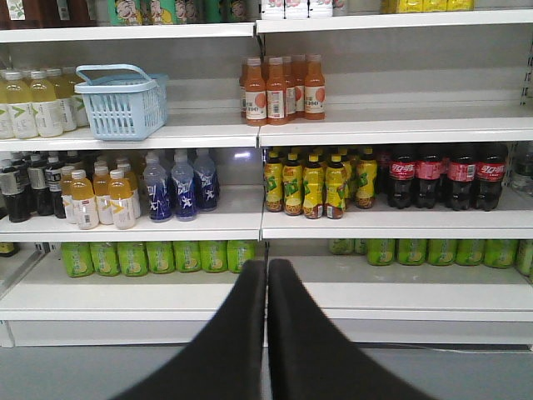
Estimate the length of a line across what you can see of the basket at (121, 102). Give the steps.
Real size ~ 25.6 cm
Edges: (83, 102), (166, 102)
Size in the image = 166 - 83 = 83 px
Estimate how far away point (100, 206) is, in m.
1.313
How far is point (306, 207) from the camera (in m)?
1.312
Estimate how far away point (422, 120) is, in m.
1.251
